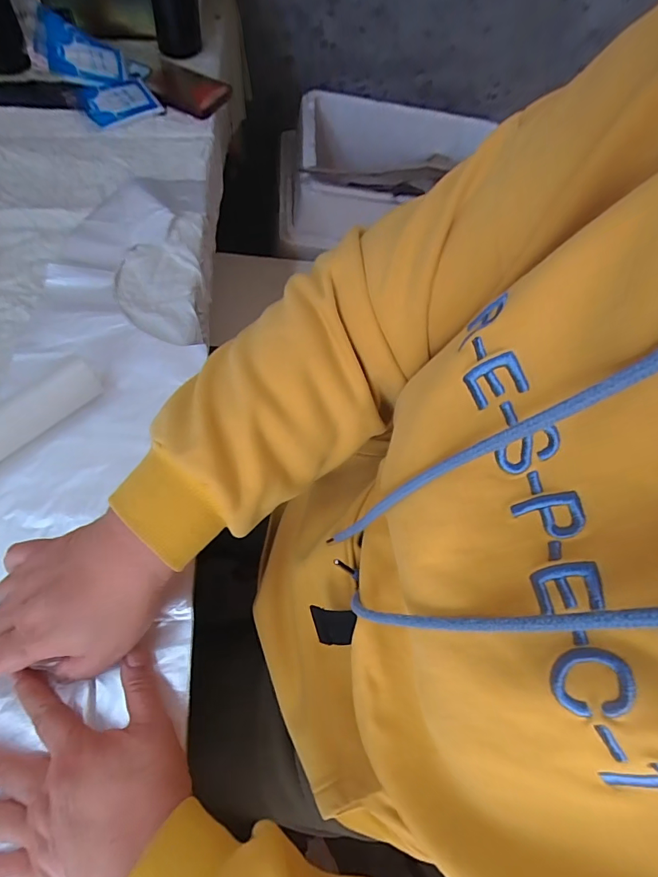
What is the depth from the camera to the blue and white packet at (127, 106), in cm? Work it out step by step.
Opposite edges: (82, 110), (154, 95)
Physical size across the line of sight ≈ 9.4 cm
Size in the image = sqrt((154 - 82)^2 + (110 - 95)^2) = 74 px
Focal length ≈ 430 px
Depth = focal length * physical size / size in the image = 430 * 9.4 / 74 = 54.6 cm
